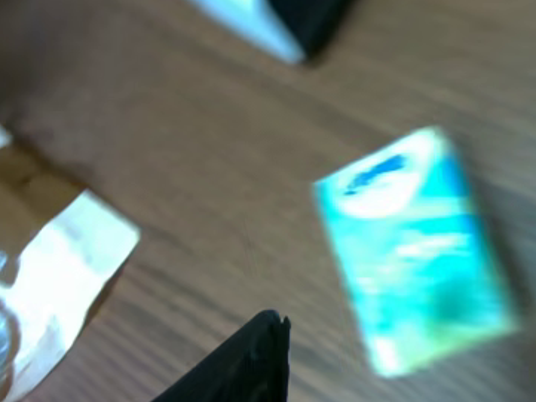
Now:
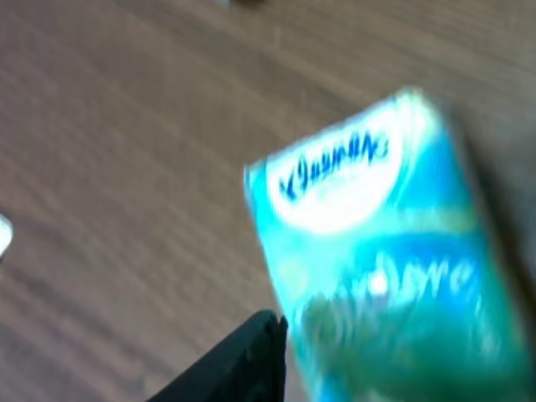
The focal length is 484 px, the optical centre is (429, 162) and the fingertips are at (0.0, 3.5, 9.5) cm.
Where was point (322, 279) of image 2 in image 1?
[369, 249]
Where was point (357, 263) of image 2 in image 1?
[393, 238]
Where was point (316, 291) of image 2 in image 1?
[365, 257]
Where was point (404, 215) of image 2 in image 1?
[424, 206]
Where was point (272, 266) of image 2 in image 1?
[338, 242]
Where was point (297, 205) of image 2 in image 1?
[352, 203]
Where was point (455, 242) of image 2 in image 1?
[455, 221]
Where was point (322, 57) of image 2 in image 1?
[366, 103]
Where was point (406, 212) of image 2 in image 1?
[425, 204]
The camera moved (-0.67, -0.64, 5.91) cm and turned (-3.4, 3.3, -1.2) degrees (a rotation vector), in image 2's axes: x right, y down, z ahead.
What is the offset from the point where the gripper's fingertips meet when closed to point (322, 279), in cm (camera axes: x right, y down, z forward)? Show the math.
In image 1: (369, 249)
Lens distortion: small
With the camera's turn undone = (369, 249) rotated by (3.4, -3.3, 1.2) degrees = (340, 219)
Disparity in y = 219 - 279 = -60 px
Pixels from centre = 219 - 162 = 57 px
Depth = (focal length × move down - pixels from centre × move ahead) / disparity = (484 × (-0.64) - 57 × 5.91) / (-60) = (-309.76 - 336.87) / (-60) = -646.63 / (-60) = 10.8 cm
Right of the camera = (x - centre x) × depth / focal length = (322 - 429) × 10.8 / 484 = -2.4 cm
Down from the camera = (y - centre y) × depth / focal length = (279 - 162) × 10.8 / 484 = 2.6 cm
From the fingertips = (right, down, depth) - fingertips = (-2.4, 2.6, 10.8) - (0.0, 3.5, 9.5) = (-2.4, -0.9, 1.3) cm
Between the fingers? no
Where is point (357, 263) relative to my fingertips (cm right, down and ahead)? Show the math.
In image 1: (393, 238)
Lens distortion: small
With the camera's turn undone = (393, 238) rotated by (3.4, -3.3, 1.2) degrees = (364, 208)
Disparity in y = 208 - 263 = -55 px
Pixels from centre = 208 - 162 = 46 px
Depth = (focal length × move down - pixels from centre × move ahead) / disparity = (484 × (-0.64) - 46 × 5.91) / (-55) = (-309.76 - 271.86) / (-55) = -581.62 / (-55) = 10.6 cm
Right of the camera = (x - centre x) × depth / focal length = (357 - 429) × 10.6 / 484 = -1.6 cm
Down from the camera = (y - centre y) × depth / focal length = (263 - 162) × 10.6 / 484 = 2.2 cm
From the fingertips = (right, down, depth) - fingertips = (-1.6, 2.2, 10.6) - (0.0, 3.5, 9.5) = (-1.6, -1.3, 1.1) cm
Between the fingers? no
